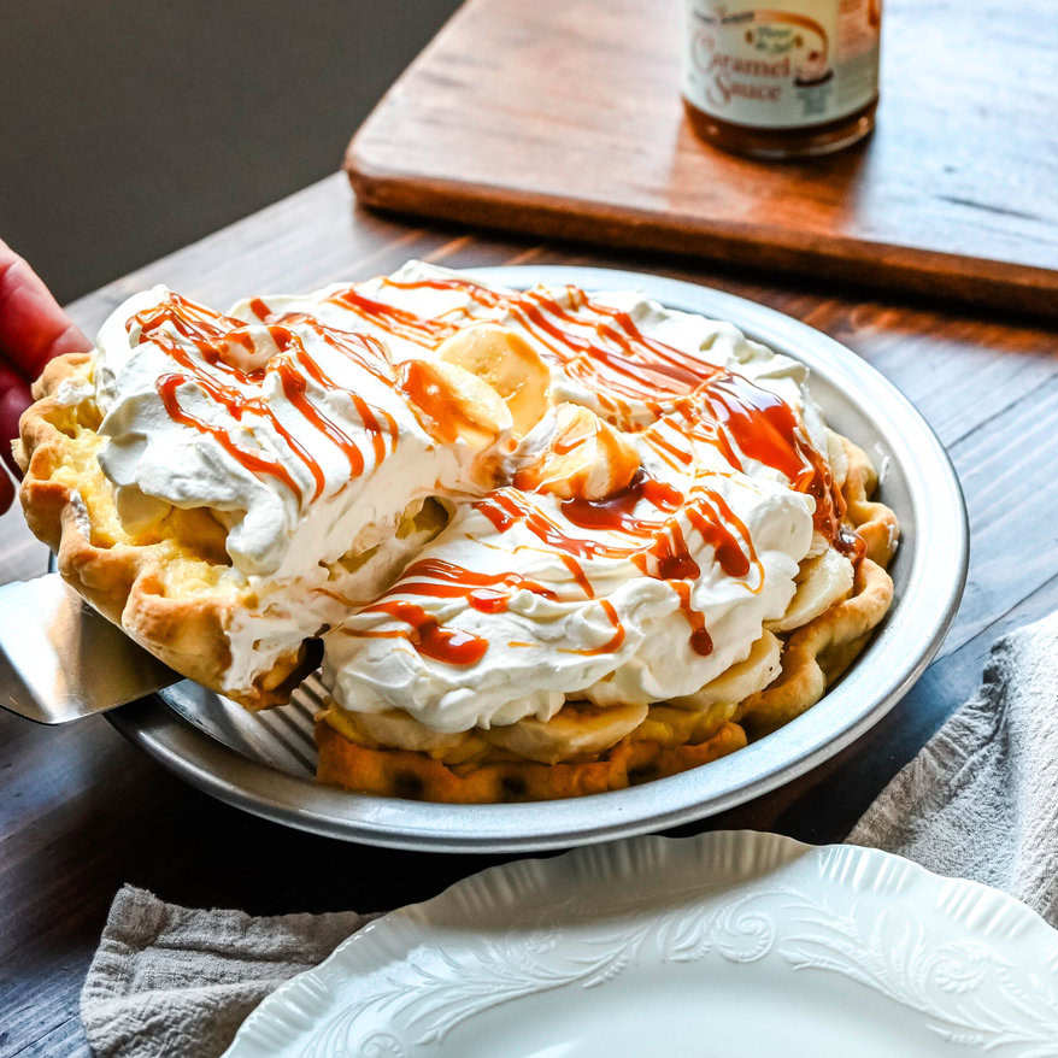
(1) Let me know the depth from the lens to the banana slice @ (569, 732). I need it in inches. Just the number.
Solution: 22.5
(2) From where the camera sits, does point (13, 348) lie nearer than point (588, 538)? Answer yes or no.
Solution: no
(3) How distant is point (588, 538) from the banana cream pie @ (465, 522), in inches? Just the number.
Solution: 1.4
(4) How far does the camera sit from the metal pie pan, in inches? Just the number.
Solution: 22.1
